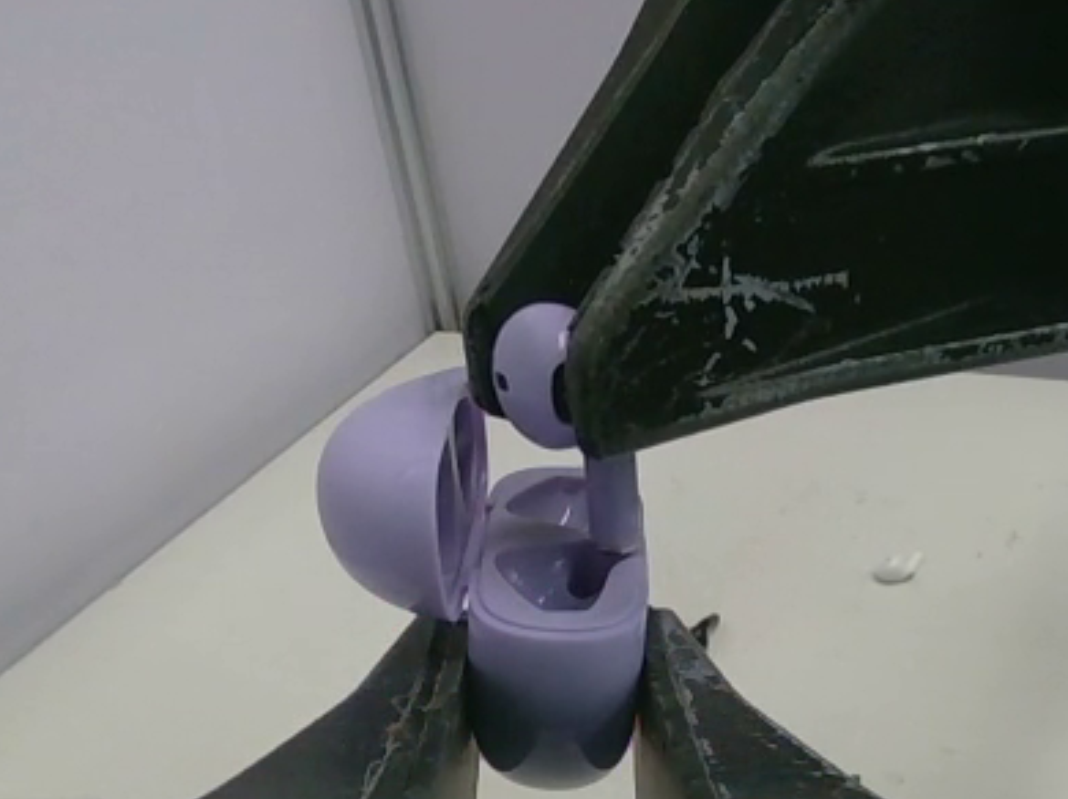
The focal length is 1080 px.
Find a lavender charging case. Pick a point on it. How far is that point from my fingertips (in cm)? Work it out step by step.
Where the fingertips would meet: pixel (557, 636), depth ≈ 14.9 cm
Lavender charging case: pixel (505, 562), depth ≈ 12.4 cm
Forward = object depth - fingertip depth = 12.4 - 14.9 = -2.5 cm
Right of the fingertips ≈ -0.6 cm
Down from the fingertips ≈ -1.2 cm
Straight-line distance = √(forward² + right² + down²) = √((-2.5)² + (-0.6)² + (-1.2)²) = 2.8 cm
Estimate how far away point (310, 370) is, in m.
0.89
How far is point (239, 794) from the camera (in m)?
0.08
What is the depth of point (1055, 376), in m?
0.78
